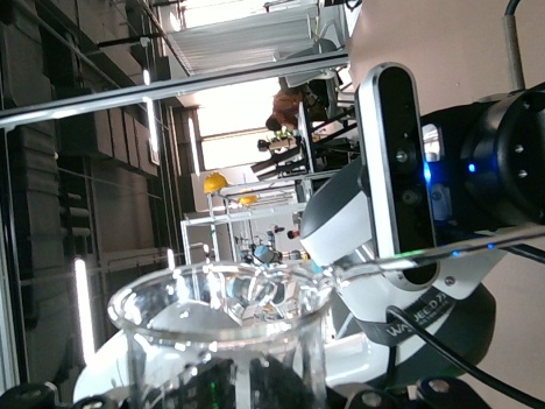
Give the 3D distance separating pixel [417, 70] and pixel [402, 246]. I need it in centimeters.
65.8 centimeters.
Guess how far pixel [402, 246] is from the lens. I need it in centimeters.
19.4 centimeters.
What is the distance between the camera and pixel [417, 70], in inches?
30.4 inches.
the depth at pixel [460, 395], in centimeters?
9.9 centimeters.
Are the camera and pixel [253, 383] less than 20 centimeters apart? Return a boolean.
True
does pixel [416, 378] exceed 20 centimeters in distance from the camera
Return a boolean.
True
